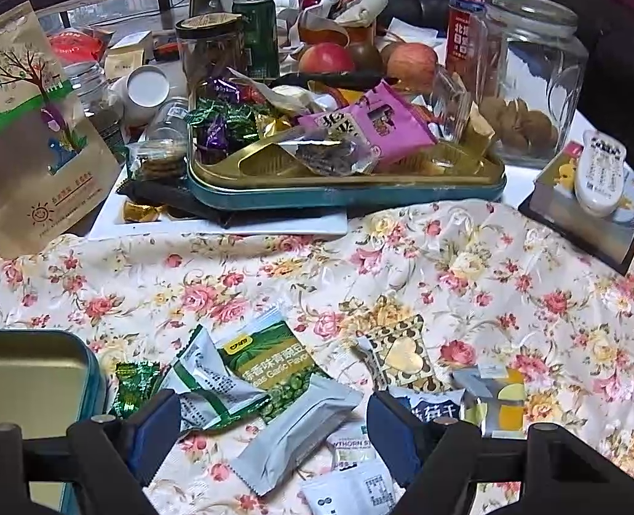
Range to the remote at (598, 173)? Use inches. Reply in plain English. Somewhere near 14.5 in.
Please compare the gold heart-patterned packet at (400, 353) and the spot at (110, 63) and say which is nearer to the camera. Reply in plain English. The nearer one is the gold heart-patterned packet at (400, 353).
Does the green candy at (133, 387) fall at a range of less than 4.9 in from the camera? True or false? false
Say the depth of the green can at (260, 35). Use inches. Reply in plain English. Roughly 21.5 in.
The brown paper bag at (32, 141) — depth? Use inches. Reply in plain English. Somewhere near 14.1 in.
